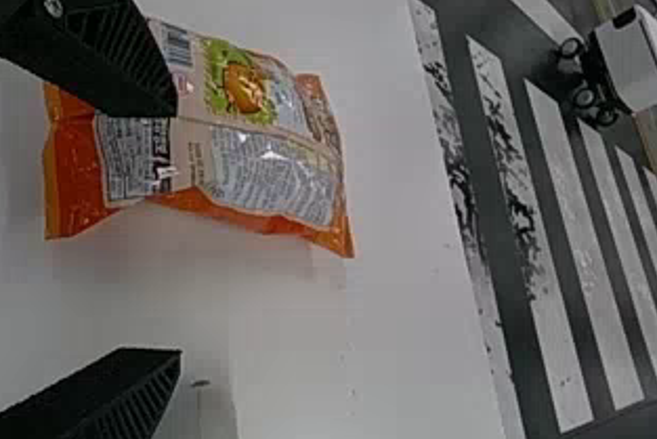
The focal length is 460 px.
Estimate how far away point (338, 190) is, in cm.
36.6
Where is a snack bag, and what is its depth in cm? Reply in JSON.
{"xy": [238, 162], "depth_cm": 28.4}
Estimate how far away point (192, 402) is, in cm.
28.0
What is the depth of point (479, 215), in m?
2.174
